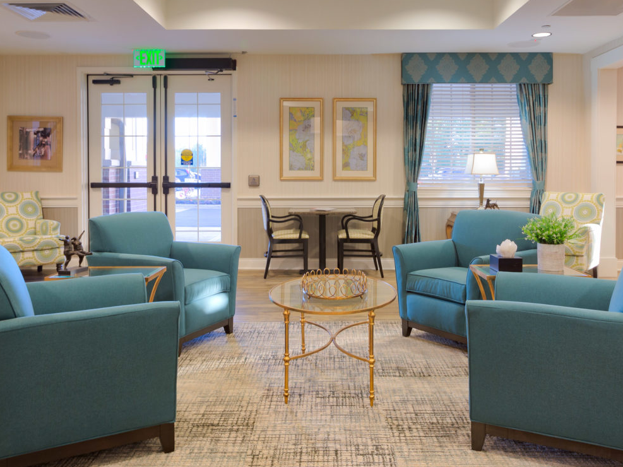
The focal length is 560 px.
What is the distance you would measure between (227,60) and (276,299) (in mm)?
4098

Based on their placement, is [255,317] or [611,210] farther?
[611,210]

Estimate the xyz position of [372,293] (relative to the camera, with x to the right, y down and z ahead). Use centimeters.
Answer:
(34, 32, 314)

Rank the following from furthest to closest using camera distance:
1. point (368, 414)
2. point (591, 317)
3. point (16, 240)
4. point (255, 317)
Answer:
point (16, 240) > point (255, 317) > point (368, 414) > point (591, 317)

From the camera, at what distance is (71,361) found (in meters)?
2.20

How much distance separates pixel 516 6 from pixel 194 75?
3.76 metres

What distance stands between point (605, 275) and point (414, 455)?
16.0 feet

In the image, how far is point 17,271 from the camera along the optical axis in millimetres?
2459

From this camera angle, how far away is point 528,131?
6.46m

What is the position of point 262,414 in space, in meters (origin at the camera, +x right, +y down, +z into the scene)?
(-0.24, 0.88, 2.85)

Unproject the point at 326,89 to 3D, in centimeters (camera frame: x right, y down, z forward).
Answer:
(18, -173, 647)

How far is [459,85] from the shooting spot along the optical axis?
6536mm

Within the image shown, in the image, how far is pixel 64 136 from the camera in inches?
263

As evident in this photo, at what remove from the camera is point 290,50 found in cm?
615

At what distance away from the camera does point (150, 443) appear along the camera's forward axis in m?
2.59

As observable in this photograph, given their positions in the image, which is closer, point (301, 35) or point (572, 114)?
point (301, 35)

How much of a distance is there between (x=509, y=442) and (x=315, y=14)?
13.3 feet

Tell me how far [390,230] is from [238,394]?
13.0 ft

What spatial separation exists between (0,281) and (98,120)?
16.6 ft

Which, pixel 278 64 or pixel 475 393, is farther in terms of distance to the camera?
pixel 278 64

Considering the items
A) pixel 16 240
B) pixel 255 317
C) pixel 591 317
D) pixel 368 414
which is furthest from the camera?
pixel 16 240

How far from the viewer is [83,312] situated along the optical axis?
87.2 inches

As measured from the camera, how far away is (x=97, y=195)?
6879 millimetres
